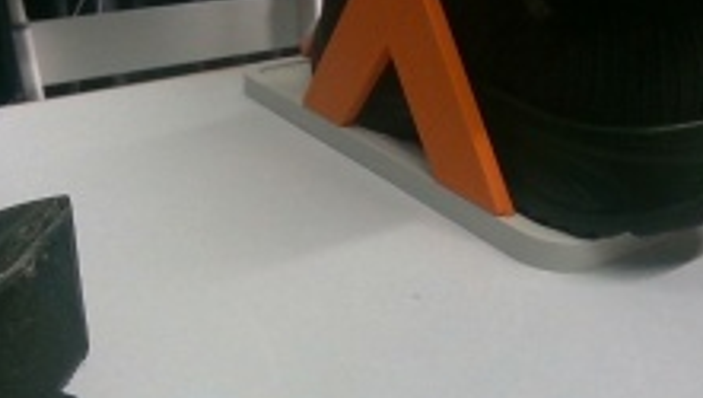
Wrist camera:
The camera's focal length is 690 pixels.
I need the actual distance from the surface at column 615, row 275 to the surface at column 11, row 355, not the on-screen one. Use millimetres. 210 millimetres
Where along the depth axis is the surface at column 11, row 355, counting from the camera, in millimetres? 75 millimetres
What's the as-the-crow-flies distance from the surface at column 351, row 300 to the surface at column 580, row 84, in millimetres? 109 millimetres
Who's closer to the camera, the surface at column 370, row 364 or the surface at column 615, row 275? the surface at column 370, row 364
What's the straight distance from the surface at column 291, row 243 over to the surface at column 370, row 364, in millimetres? 75 millimetres
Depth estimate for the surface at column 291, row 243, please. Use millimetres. 261 millimetres
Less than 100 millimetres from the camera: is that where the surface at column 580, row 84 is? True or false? false
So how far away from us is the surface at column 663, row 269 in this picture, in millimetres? 245 millimetres
